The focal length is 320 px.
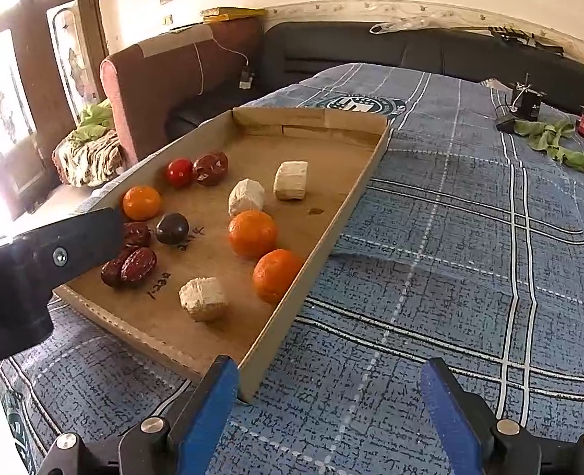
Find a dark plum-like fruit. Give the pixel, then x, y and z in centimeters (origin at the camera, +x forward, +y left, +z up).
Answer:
(171,228), at (23.1, 9.1, 0.8)

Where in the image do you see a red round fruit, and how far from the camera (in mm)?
(179, 172), 297 mm

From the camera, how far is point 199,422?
0.236 feet

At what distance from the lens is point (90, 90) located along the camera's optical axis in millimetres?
2562

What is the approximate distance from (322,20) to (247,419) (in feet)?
6.22

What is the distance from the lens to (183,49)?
1342 millimetres

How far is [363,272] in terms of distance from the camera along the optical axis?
0.661 feet

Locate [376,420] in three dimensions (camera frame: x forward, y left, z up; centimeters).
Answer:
(12.8, -3.8, -8.4)

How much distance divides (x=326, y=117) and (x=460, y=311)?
259mm

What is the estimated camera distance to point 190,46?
1360 millimetres

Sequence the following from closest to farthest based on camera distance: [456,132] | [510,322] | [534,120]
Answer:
[510,322] → [456,132] → [534,120]

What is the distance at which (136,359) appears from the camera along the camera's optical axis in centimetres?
16.6

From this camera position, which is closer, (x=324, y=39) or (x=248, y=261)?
(x=248, y=261)

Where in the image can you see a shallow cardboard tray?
(281, 329)

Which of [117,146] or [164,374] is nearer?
[164,374]

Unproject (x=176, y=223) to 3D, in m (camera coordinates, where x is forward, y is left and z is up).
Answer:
(0.234, 0.088, 0.012)

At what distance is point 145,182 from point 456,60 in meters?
1.32

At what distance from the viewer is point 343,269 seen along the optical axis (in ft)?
0.67

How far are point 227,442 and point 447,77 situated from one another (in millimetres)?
776

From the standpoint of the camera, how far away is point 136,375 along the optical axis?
15.5 centimetres
